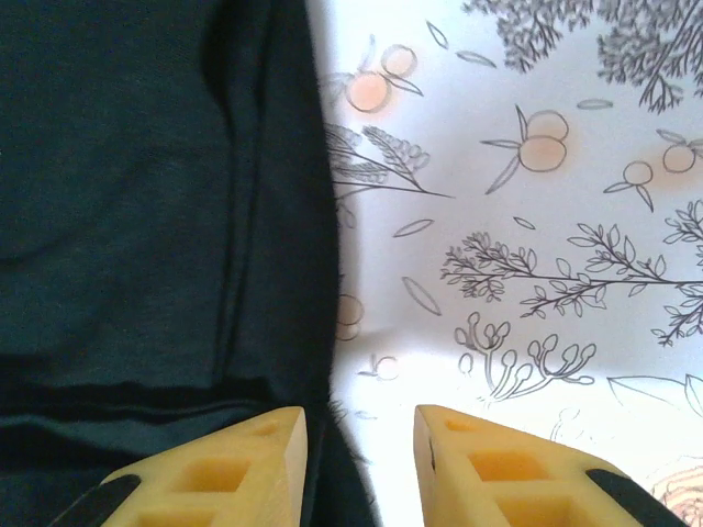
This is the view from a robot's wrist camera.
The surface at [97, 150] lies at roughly 123 millimeters from the camera.
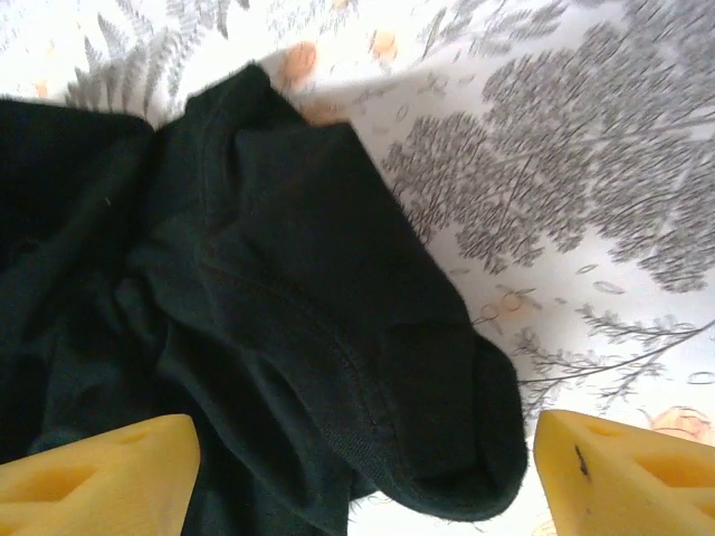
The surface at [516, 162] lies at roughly 169 millimeters from the camera.
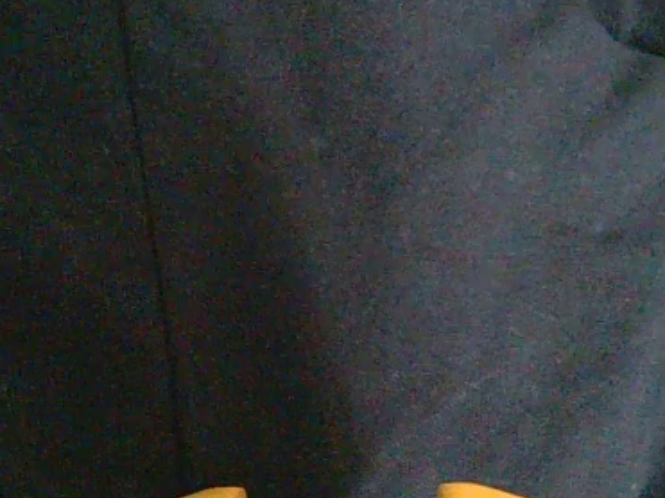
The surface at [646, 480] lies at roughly 166 millimeters from the camera.
